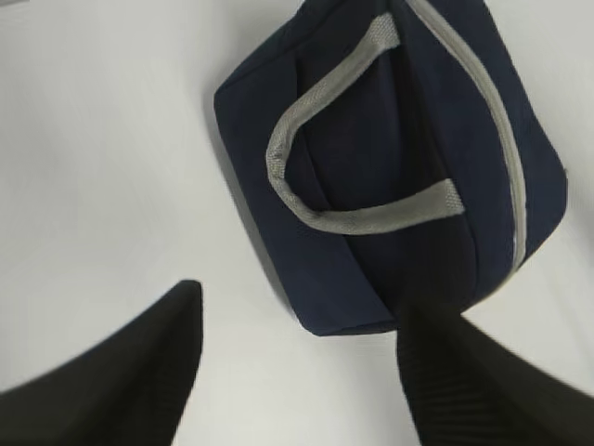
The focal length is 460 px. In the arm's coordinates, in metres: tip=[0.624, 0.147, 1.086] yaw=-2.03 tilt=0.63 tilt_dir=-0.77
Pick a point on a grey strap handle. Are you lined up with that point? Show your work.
Grey strap handle: pixel (438, 202)
Spot straight below the gripper: (226, 316)
Offset right in the image ≈ 0.088 m
Offset up in the image ≈ 0.059 m
Image right, in the arm's axes = (cos(yaw), sin(yaw)) = (cos(-2.03), sin(-2.03)) = (-0.443, -0.896)
Image up, in the arm's axes = (-sin(yaw), cos(yaw)) = (0.896, -0.443)
Move = offset right × image right + offset up × image up = 0.088 × (-0.443, -0.896) + 0.059 × (0.896, -0.443) = (0.014, -0.105) m
New position = tip + move = (0.624, 0.147) + (0.014, -0.105) = (0.638, 0.042) m
Distance to move = √(0.014² + (-0.105)²) = 0.106 m
Lined up (within 0.02 m)? 0.106 ≥ 0.02, so no
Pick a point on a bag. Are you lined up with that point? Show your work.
Bag: pixel (399, 169)
Spot straight below the gripper: (226, 316)
Offset right in the image ≈ 0.075 m
Offset up in the image ≈ 0.079 m
Image right, in the arm's axes = (cos(yaw), sin(yaw)) = (cos(-2.03), sin(-2.03)) = (-0.443, -0.896)
Image up, in the arm's axes = (-sin(yaw), cos(yaw)) = (0.896, -0.443)
Move = offset right × image right + offset up × image up = 0.075 × (-0.443, -0.896) + 0.079 × (0.896, -0.443) = (0.038, -0.102) m
New position = tip + move = (0.624, 0.147) + (0.038, -0.102) = (0.662, 0.045) m
Distance to move = √(0.038² + (-0.102)²) = 0.109 m
Lined up (within 0.02 m)? 0.109 ≥ 0.02, so no
